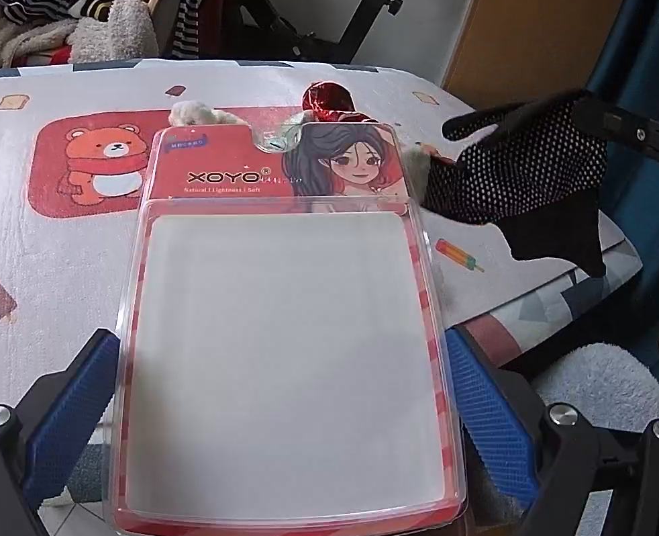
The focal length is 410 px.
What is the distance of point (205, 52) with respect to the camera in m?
0.960

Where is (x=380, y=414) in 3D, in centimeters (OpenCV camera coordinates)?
(1.5, 4.2, 11.2)

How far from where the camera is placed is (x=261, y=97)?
518 mm

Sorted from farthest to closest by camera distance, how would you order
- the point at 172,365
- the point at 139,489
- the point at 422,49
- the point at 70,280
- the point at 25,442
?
1. the point at 422,49
2. the point at 70,280
3. the point at 172,365
4. the point at 139,489
5. the point at 25,442

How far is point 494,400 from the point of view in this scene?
0.090 m

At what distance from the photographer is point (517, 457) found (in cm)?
7.6

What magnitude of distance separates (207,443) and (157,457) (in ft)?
0.047

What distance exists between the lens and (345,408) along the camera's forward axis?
0.112 m

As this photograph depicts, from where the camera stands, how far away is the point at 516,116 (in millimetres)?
189

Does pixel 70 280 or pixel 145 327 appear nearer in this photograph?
pixel 145 327

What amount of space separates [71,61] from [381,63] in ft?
3.362

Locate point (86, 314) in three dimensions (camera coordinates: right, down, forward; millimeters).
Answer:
(-157, 35, 237)

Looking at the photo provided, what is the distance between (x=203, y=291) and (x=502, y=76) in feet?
2.735

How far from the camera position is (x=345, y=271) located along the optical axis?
135 mm

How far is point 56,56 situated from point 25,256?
0.608 meters

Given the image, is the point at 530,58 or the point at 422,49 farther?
the point at 422,49

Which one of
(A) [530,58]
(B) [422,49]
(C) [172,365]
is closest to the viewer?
(C) [172,365]

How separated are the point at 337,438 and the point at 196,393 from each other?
0.134 feet

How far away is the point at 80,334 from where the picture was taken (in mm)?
226

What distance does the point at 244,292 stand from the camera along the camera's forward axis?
0.126 m

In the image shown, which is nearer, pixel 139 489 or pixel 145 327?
pixel 139 489

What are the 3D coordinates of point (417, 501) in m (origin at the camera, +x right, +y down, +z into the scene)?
(0.025, 0.064, 0.099)

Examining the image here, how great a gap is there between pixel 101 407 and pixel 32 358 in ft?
0.536
